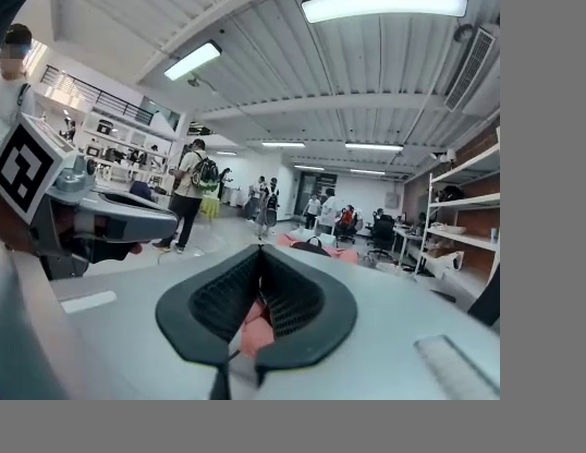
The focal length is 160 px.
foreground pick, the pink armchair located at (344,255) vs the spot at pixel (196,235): The pink armchair located at (344,255)
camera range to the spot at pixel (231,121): 421 cm
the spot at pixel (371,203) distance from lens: 502 cm
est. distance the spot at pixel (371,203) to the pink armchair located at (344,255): 530 cm
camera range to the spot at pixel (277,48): 145 cm
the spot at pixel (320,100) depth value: 220 cm
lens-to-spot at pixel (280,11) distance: 92 cm
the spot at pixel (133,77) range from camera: 244 cm
